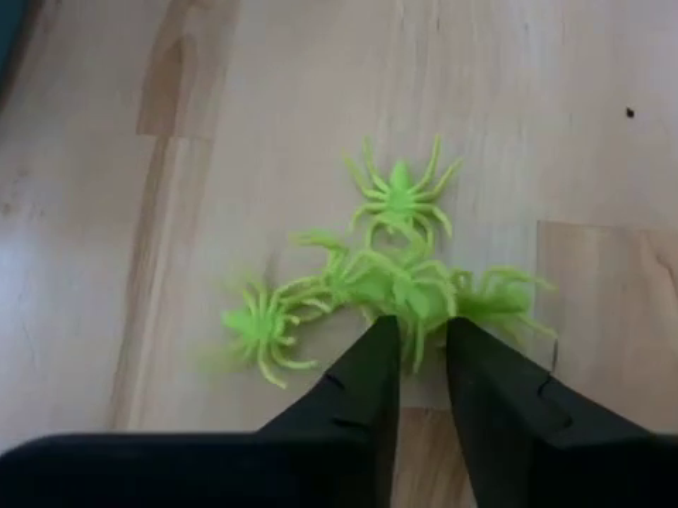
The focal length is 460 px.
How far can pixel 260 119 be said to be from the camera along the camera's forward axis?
127 mm

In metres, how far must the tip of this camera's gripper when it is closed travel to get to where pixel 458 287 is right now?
0.015

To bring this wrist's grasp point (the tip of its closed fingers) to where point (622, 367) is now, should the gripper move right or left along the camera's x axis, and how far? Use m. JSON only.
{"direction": "right", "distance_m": 0.046}

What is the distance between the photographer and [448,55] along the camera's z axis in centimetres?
12.5

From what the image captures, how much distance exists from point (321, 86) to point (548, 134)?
63 millimetres

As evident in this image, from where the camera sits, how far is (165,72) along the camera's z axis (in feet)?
0.442

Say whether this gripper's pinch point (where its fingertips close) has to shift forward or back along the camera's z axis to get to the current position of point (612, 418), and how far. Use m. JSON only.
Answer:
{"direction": "back", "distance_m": 0.049}

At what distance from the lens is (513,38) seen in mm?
124

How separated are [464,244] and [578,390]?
0.143 ft

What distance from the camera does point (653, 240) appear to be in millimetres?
106

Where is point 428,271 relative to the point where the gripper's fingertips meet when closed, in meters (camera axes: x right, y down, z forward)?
(0.001, -0.016, 0.003)

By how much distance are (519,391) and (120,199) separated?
0.361 ft

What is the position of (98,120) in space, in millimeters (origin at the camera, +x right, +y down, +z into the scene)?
(-67, -37, 134)

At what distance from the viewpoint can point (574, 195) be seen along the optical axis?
11.2 cm

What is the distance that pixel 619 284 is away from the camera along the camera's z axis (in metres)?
0.105

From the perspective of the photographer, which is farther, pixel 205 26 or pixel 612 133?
pixel 205 26

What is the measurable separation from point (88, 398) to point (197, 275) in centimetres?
3.9

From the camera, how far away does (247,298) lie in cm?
11.6

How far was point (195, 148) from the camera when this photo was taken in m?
0.128

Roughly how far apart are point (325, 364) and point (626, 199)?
0.086m

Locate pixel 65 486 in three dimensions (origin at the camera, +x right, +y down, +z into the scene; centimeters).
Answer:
(-2.1, 1.8, 3.8)

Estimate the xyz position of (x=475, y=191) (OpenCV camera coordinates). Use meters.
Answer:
(0.035, -0.016, 0.115)

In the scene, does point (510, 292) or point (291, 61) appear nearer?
point (510, 292)

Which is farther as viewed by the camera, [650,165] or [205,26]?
[205,26]
